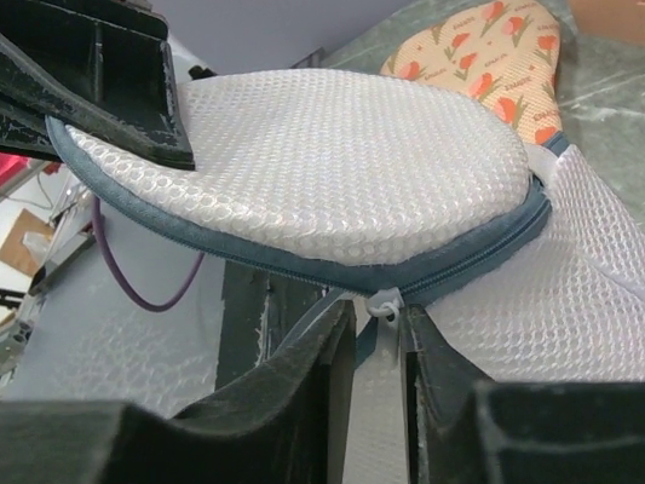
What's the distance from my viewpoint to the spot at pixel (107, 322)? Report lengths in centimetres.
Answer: 66.8 cm
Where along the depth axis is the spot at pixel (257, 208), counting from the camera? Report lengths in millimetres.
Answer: 149 mm
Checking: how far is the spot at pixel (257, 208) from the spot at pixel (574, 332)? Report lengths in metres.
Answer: 0.104 m
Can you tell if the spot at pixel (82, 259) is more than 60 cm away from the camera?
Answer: yes
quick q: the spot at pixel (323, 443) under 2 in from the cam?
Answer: no
